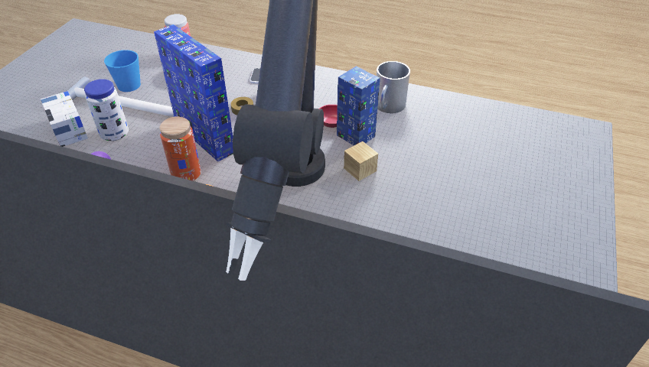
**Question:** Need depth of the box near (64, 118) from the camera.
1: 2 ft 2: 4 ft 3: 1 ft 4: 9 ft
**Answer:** 2

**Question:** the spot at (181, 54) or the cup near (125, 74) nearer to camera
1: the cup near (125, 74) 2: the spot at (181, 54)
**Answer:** 2

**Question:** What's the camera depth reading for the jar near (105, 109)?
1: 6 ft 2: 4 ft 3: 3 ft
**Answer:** 2

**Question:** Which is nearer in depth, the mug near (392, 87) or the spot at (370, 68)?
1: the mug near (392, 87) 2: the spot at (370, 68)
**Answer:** 1

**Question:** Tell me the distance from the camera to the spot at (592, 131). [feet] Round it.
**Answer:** 5 ft

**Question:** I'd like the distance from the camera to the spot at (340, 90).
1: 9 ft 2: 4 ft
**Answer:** 2

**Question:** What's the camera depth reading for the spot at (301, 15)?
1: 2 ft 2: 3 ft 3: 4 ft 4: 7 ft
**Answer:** 2

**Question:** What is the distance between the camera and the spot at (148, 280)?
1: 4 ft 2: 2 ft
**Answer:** 1

